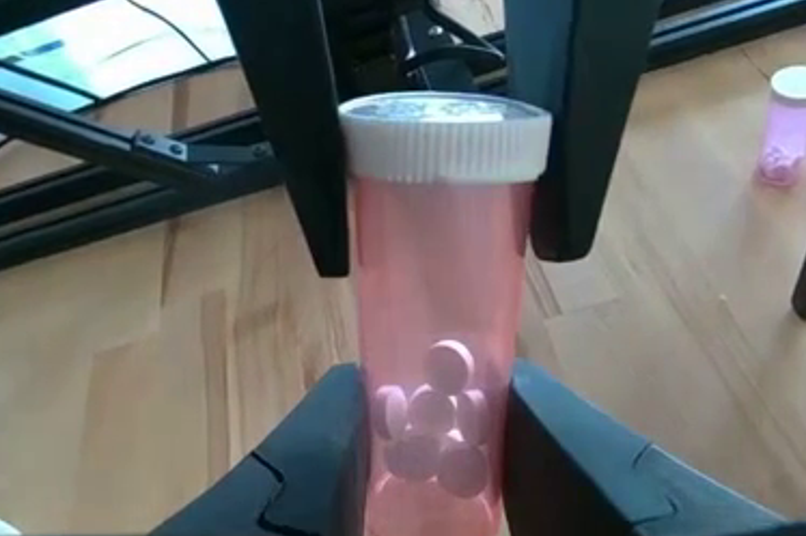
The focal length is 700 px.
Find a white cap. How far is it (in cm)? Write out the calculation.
Pixel: (423, 134)
Edge pixels: (345, 137), (548, 137)
Size in pixels = 548 - 345 = 203 px
True size ≈ 2.5 cm
Depth = focal length · true size / size in pixels = 700 · 2.5 / 203 = 8.6 cm
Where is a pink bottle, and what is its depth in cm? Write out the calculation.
Pixel: (800, 85)
Edge pixels: (784, 185), (803, 68)
Size in pixels = √((803 - 784)² + (185 - 68)²) = 119 px
True size ≈ 6.4 cm
Depth = focal length · true size / size in pixels = 700 · 6.4 / 119 = 37.6 cm
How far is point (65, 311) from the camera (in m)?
0.461
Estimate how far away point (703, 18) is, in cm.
47.3
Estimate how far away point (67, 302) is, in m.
0.467
